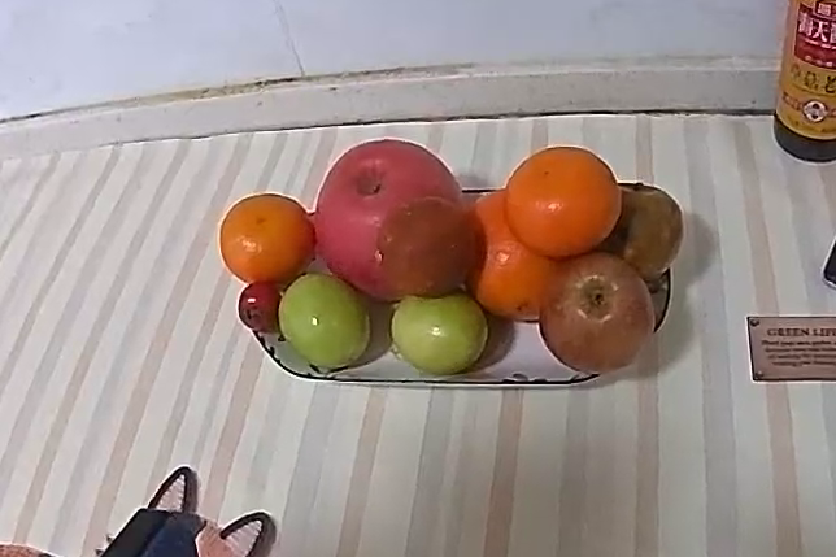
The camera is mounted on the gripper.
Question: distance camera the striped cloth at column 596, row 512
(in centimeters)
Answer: about 43 centimeters

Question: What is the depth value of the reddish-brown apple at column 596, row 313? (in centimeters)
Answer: about 41 centimeters

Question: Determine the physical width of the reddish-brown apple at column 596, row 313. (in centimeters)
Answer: about 6 centimeters

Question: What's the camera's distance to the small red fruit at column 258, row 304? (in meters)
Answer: about 0.49 meters

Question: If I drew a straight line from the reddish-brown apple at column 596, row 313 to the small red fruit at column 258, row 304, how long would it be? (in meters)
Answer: about 0.22 meters

